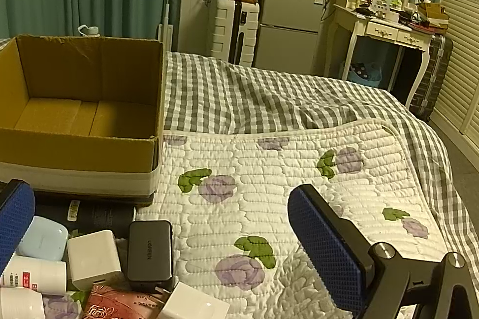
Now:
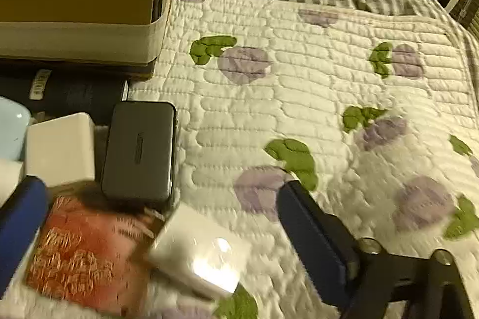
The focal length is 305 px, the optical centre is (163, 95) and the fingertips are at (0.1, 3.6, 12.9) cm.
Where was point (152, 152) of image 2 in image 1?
[158, 252]
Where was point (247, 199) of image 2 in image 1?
[224, 278]
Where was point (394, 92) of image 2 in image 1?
[337, 187]
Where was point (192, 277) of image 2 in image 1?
out of view
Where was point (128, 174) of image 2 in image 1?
[143, 266]
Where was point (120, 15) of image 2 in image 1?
[130, 167]
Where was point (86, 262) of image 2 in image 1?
out of view
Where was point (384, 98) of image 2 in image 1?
[328, 194]
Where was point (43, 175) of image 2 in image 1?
[84, 271]
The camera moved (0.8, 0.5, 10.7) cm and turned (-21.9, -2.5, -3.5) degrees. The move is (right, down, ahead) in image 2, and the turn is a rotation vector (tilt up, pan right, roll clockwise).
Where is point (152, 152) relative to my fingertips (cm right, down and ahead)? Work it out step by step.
Match in image 1: (158, 252)
Lens distortion: too large to triangulate
Depth by eye: about 17.6 cm
Right of the camera = (x - centre x) * depth / focal length = (152 - 163) * 17.6 / 305 = -0.6 cm
Down from the camera = (y - centre y) * depth / focal length = (152 - 95) * 17.6 / 305 = 3.3 cm
Offset = (right, down, depth) - fingertips = (-0.6, 3.3, 17.6) - (0.1, 3.6, 12.9) = (-0.7, -0.3, 4.7) cm
Would the fingertips close on that exact spot? no
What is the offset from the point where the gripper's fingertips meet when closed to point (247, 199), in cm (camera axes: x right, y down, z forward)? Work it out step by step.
Match in image 1: (224, 278)
Lens distortion: too large to triangulate
Depth by eye: about 18.5 cm
Right of the camera: about 5.5 cm
Down from the camera: about 6.8 cm
Offset = (right, down, depth) - fingertips = (5.5, 6.8, 18.5) - (0.1, 3.6, 12.9) = (5.4, 3.2, 5.6) cm
Would the fingertips close on that exact spot? no
